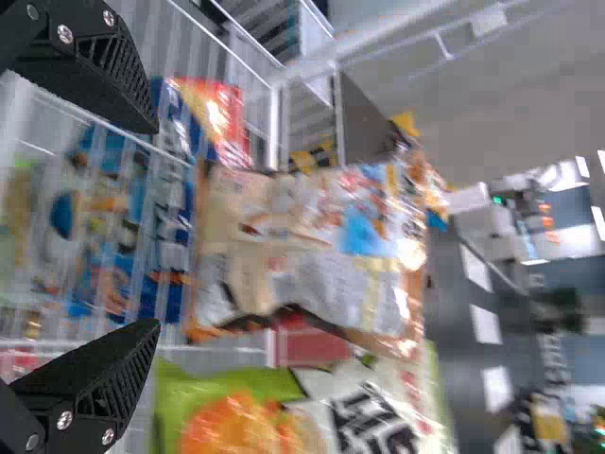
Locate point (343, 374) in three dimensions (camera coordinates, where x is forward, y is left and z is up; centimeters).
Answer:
(28.1, -2.8, -11.3)

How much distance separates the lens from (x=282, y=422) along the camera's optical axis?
0.26 metres

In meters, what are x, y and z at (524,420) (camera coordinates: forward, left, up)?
(6.187, -3.647, -3.290)

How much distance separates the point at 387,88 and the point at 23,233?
155.2 centimetres

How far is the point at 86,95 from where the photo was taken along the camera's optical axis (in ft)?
0.40

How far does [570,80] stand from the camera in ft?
4.44

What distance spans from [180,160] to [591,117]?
181.0 cm

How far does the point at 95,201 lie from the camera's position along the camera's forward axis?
38.8cm

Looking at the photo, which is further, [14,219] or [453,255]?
[453,255]

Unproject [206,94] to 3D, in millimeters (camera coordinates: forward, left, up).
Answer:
(408, 110, 144)

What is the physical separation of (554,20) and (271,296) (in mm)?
1580

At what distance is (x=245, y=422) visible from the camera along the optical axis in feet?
0.84

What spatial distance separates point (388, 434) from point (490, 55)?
5.125 ft

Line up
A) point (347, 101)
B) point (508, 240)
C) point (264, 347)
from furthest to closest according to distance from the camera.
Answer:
1. point (508, 240)
2. point (347, 101)
3. point (264, 347)

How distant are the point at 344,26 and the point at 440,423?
6.816ft

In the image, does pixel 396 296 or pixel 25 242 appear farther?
pixel 25 242

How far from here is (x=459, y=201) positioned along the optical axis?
2349mm

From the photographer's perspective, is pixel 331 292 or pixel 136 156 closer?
pixel 331 292

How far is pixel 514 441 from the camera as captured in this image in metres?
5.54

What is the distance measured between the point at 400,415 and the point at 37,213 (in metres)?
0.41

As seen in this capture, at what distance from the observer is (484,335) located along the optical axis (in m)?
5.61

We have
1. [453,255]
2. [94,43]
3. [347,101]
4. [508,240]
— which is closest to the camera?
[94,43]

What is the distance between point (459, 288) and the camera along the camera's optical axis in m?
5.13
